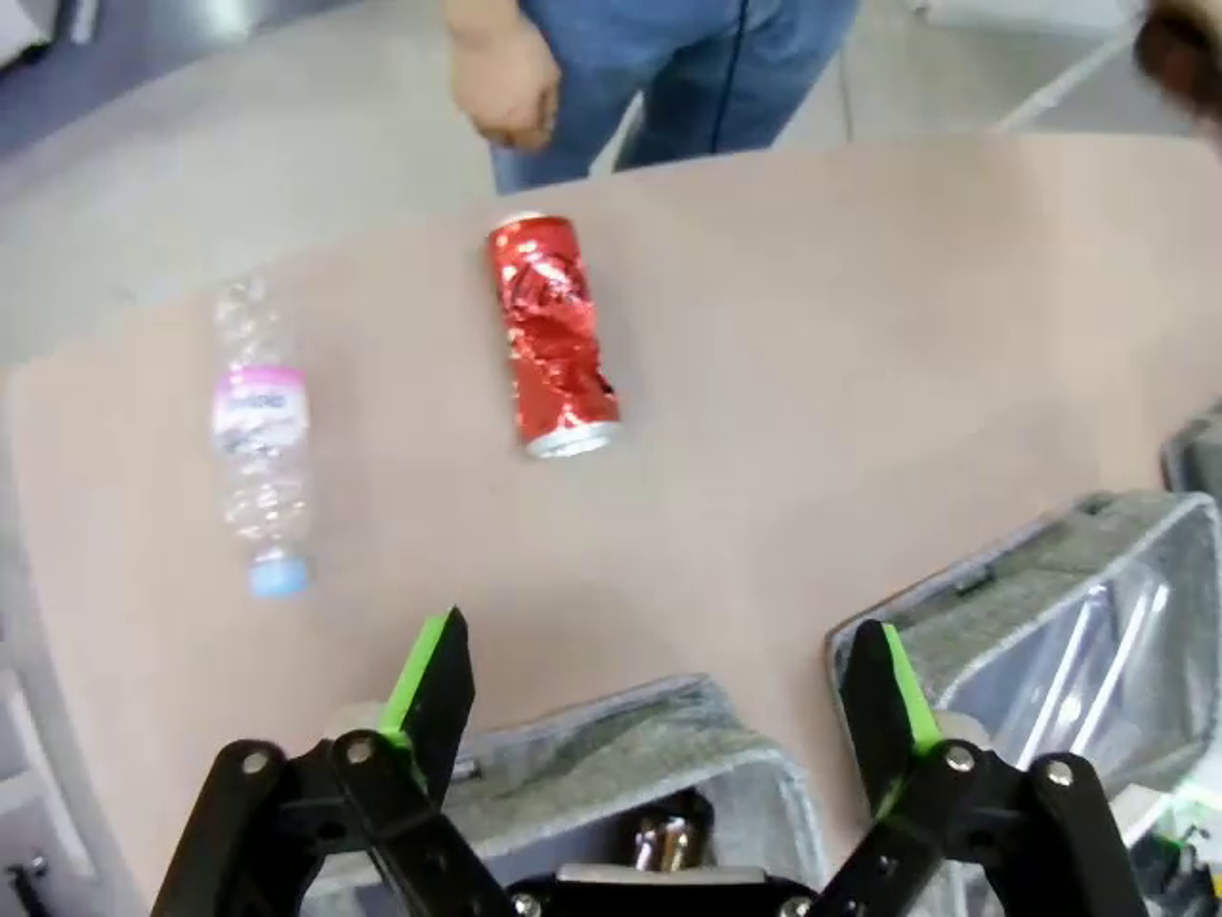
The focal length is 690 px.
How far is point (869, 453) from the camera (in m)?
0.422
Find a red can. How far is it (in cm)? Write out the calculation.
Pixel: (566, 400)
Edges: (509, 341), (594, 326)
Span in the image = sqrt((594 - 509)^2 + (341 - 326)^2) = 86 px
True span: about 4.6 cm
Distance from the camera = focal length * true span / span in the image = 690 * 4.6 / 86 = 36.9 cm
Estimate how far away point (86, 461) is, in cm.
35.2
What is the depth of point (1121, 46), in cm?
170.4
